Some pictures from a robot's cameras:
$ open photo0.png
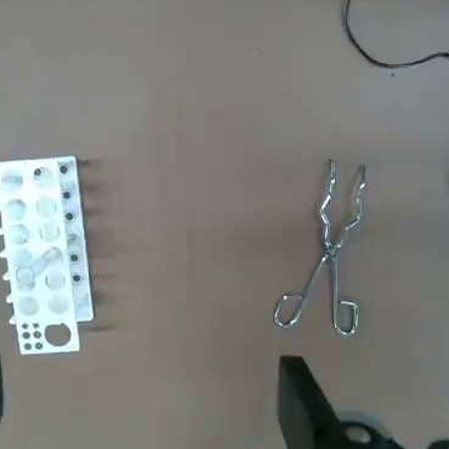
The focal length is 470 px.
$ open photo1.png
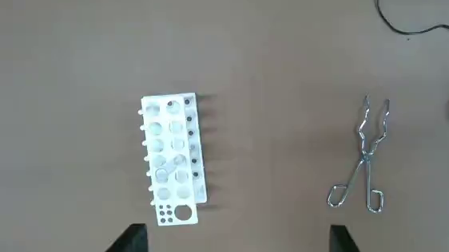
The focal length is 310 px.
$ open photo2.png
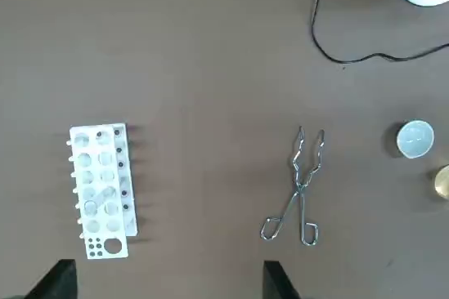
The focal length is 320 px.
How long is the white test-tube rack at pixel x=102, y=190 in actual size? 8.8 inches.
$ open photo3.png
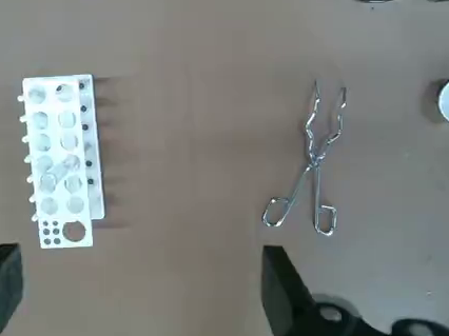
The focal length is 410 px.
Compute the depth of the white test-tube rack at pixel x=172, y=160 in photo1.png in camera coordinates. 20.4 inches.
